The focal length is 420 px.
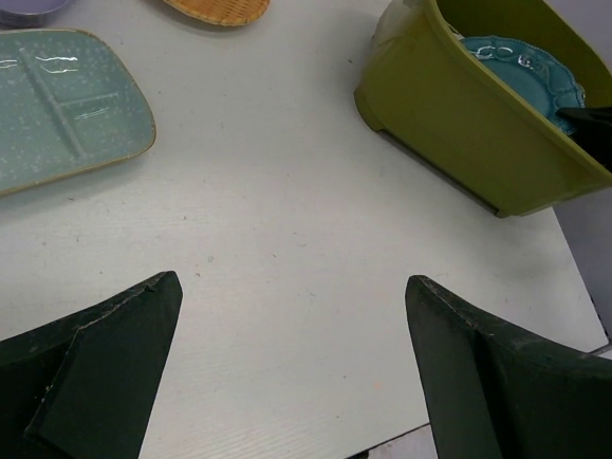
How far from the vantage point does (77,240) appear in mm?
334

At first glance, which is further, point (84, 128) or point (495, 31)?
point (495, 31)

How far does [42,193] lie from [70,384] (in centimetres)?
30.6

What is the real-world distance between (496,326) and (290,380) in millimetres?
315

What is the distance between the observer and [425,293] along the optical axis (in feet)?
0.413

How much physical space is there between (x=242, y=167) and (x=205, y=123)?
0.060 m

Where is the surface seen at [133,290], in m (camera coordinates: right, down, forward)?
(-0.051, 0.018, 0.121)

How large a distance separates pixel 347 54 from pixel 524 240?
399 mm

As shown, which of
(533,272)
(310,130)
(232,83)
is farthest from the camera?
(533,272)

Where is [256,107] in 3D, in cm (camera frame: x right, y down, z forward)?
(-5.7, -14.0, 47.7)

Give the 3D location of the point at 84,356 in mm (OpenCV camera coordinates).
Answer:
(-47, 27, 87)

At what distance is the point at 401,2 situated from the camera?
0.515 metres

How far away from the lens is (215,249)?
39.0 centimetres

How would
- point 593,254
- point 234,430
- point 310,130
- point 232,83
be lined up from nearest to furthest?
point 234,430 → point 232,83 → point 310,130 → point 593,254

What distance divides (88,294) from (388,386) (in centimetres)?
30.1

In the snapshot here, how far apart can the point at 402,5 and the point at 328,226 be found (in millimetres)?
286

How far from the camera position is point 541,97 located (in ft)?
1.828

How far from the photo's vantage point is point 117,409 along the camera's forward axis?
4.03 inches

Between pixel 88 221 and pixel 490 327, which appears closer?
pixel 490 327

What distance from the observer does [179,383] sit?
1.091ft

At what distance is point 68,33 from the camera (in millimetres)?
364

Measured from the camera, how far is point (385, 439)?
0.405 metres

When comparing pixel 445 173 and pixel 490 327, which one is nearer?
pixel 490 327
